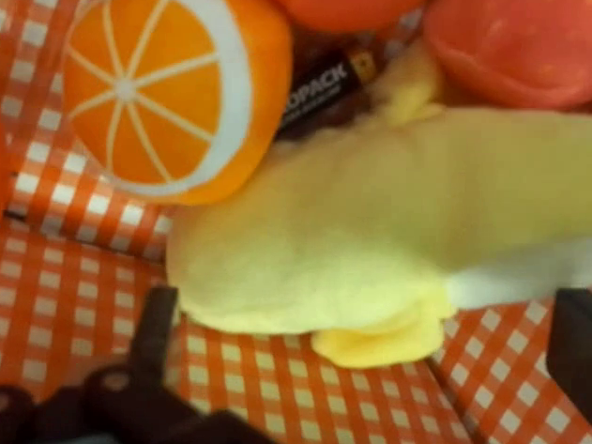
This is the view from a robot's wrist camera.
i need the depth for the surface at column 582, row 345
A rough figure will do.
Somewhere near 15 cm.
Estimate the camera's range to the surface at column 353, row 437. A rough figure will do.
It's roughly 19 cm from the lens.
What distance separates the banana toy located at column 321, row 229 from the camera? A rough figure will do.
Roughly 16 cm from the viewpoint.
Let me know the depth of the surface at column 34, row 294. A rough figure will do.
I'd say 18 cm.
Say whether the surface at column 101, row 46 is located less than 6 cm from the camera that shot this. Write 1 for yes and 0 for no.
0
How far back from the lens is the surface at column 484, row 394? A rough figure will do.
Estimated at 22 cm.
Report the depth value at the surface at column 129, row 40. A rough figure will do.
About 14 cm.
